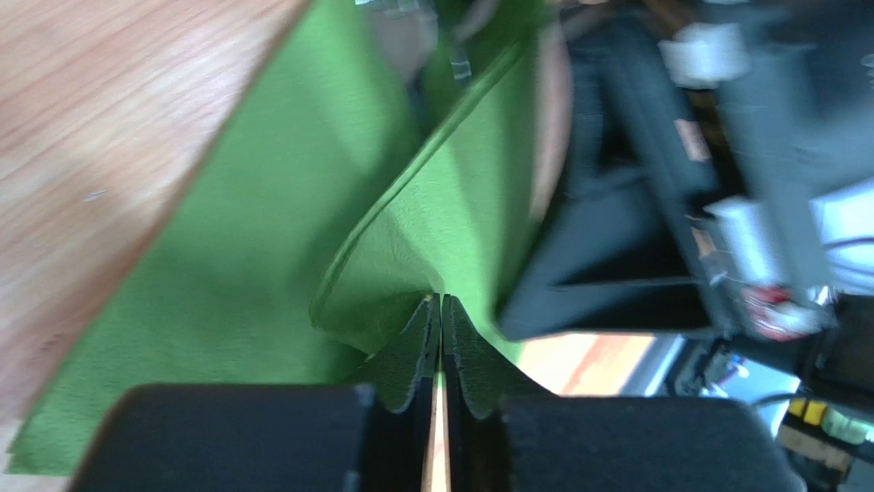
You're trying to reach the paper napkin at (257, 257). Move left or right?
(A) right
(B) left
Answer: B
